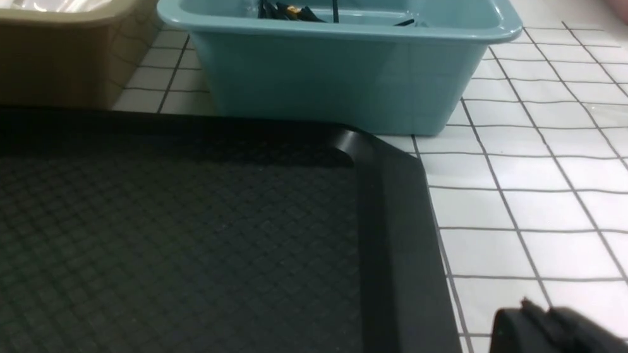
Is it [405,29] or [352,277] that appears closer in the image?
[352,277]

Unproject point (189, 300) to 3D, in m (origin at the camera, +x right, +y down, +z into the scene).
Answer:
(-0.063, 0.062, 0.288)

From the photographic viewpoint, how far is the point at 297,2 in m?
0.615

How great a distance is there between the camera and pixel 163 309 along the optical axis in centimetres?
28.3

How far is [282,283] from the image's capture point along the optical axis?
29.8 cm

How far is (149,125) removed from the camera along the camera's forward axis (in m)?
0.410

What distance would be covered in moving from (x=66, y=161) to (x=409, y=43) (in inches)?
9.22

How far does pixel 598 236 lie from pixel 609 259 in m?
0.019

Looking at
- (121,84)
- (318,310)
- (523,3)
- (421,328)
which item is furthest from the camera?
(523,3)

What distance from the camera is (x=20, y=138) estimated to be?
404mm

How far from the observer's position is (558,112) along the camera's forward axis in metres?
0.457

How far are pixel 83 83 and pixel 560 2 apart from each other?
1.751 ft

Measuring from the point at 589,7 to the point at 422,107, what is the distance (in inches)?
14.84

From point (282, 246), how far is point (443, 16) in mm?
286

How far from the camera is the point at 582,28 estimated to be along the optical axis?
0.601m

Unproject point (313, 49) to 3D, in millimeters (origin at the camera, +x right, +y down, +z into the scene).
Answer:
(-1, -79, 361)

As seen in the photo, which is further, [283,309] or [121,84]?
[121,84]

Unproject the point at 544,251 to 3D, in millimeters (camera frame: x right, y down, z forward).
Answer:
(132, 43, 326)

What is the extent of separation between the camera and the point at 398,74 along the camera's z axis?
375 mm

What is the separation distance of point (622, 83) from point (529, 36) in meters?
0.113

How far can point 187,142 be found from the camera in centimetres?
40.6

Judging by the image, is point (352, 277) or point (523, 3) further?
point (523, 3)

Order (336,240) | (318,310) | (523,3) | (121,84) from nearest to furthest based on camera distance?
(318,310)
(336,240)
(121,84)
(523,3)
